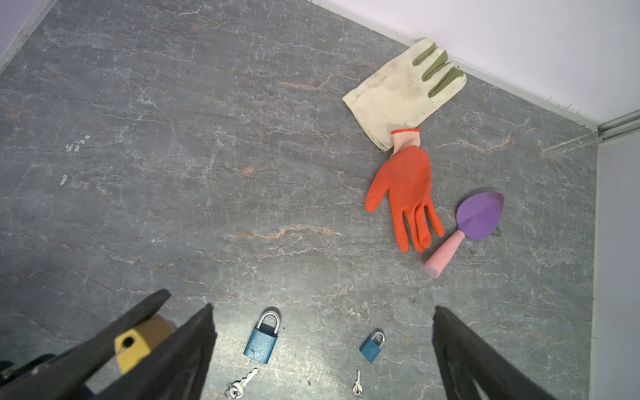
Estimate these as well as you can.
1. Viewing this photo upside down, on which side of the key at pixel (x=356, y=386) does the blue padlock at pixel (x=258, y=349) appear: left or right?
right
2. Listing them left to right as the camera sees them, which should I name first, the key at pixel (x=356, y=386) or the blue padlock?
the blue padlock
3. Is 'go right' good advice for getting the gripper to the orange glove, judging by the camera view?
yes
